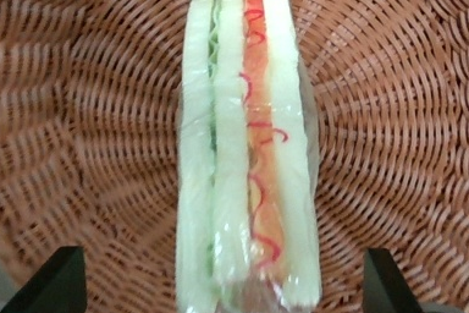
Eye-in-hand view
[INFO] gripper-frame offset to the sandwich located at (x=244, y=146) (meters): right 0.005; up 0.033; forward 0.021
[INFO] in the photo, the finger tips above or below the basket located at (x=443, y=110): below
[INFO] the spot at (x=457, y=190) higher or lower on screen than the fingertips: higher
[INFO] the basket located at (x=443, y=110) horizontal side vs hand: right
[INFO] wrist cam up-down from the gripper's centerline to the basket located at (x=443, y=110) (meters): up 0.032
